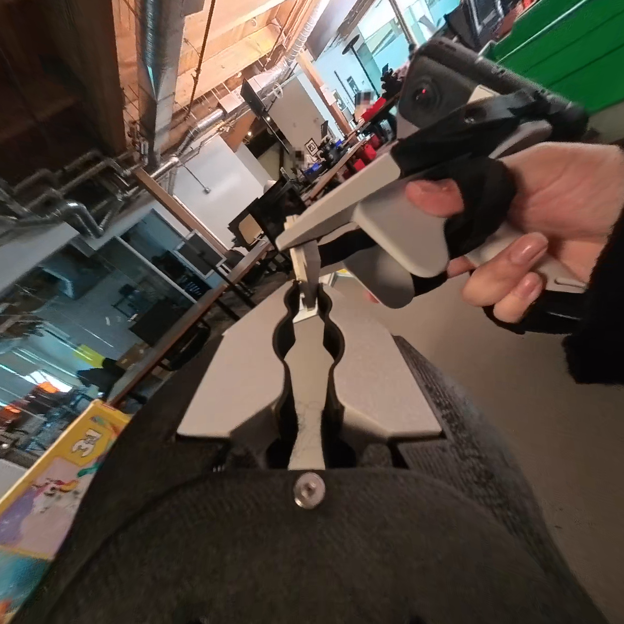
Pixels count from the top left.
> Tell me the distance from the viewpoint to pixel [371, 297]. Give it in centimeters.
21.7 centimeters
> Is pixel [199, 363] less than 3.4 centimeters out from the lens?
No
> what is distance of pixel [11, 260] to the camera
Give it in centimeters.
352.3 centimeters
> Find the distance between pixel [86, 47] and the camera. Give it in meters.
2.501 meters
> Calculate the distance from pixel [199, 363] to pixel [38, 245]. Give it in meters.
5.304 meters
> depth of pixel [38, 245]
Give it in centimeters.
366.4 centimeters
